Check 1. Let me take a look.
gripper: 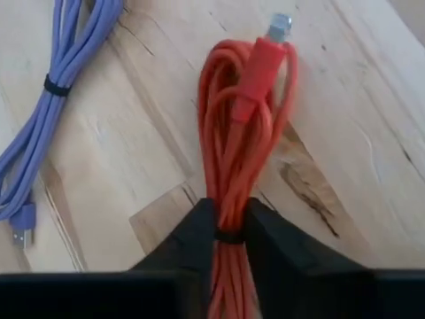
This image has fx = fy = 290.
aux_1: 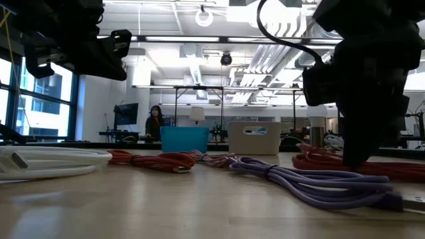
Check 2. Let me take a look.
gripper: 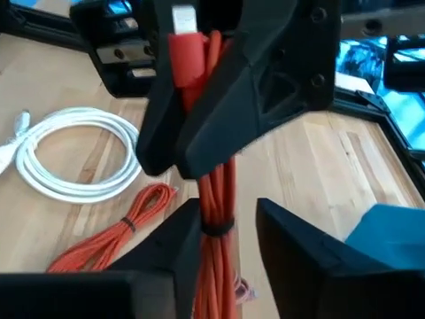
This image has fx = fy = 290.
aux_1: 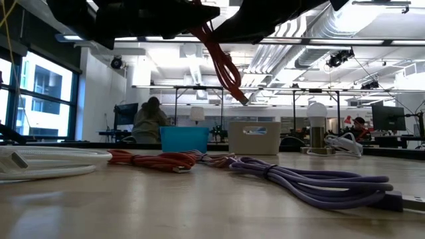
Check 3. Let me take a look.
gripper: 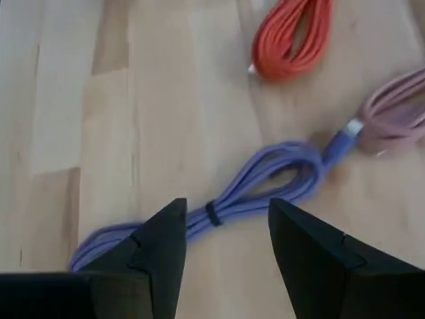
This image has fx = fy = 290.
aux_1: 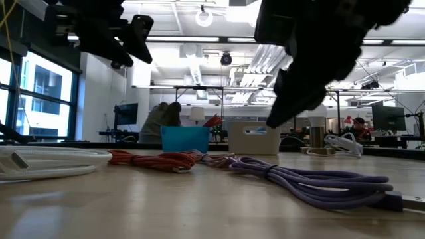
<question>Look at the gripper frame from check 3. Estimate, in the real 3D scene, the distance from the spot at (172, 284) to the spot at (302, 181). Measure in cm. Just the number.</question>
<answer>9.3</answer>
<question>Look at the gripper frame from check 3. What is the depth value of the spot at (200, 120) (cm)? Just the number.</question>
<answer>18.1</answer>
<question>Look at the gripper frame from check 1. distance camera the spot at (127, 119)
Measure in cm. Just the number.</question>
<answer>13.4</answer>
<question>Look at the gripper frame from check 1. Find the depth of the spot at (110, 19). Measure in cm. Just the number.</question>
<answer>12.4</answer>
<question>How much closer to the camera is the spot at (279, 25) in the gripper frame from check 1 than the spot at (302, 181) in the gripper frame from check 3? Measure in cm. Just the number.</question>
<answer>5.2</answer>
